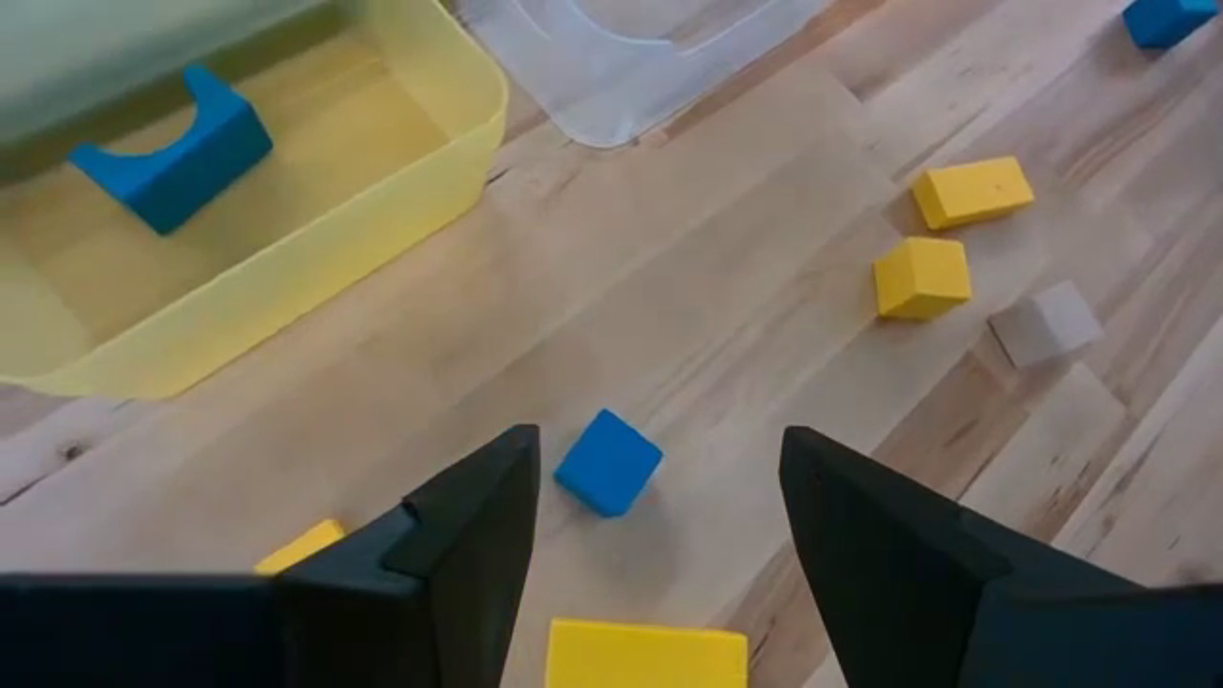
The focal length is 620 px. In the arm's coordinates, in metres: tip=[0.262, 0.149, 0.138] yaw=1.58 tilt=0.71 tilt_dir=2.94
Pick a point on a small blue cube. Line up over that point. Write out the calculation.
Small blue cube: pixel (610, 461)
Where the gripper would land: (574, 520)
Gap right in the image ≈ 0.010 m
Gap up in the image ≈ 0.020 m
Image right, in the arm's axes = (cos(yaw), sin(yaw)) = (cos(1.58), sin(1.58)) = (-0.009, 1.000)
Image up, in the arm's axes = (-sin(yaw), cos(yaw)) = (-1.000, -0.009)
Move = gap right · image right + gap up · image up = 0.010 · (-0.009, 1.000) + 0.020 · (-1.000, -0.009) = (-0.020, 0.010) m
New position = tip + move = (0.262, 0.149) + (-0.020, 0.010) = (0.242, 0.159) m
Distance to move = √((-0.020)² + 0.010²) = 0.022 m
Already lined up (within 0.02 m)? 0.022 ≥ 0.02, so no
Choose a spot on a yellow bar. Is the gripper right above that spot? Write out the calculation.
Yellow bar: pixel (646, 656)
Where the gripper would land: (574, 520)
Gap right in the image ≈ 0.027 m
Gap up in the image ≈ -0.049 m
Image right, in the arm's axes = (cos(yaw), sin(yaw)) = (cos(1.58), sin(1.58)) = (-0.009, 1.000)
Image up, in the arm's axes = (-sin(yaw), cos(yaw)) = (-1.000, -0.009)
Move = gap right · image right + gap up · image up = 0.027 · (-0.009, 1.000) + (-0.049) · (-1.000, -0.009) = (0.049, 0.027) m
New position = tip + move = (0.262, 0.149) + (0.049, 0.027) = (0.311, 0.176) m
Distance to move = √(0.049² + 0.027²) = 0.056 m
Lined up (within 0.02 m)? 0.056 ≥ 0.02, so no
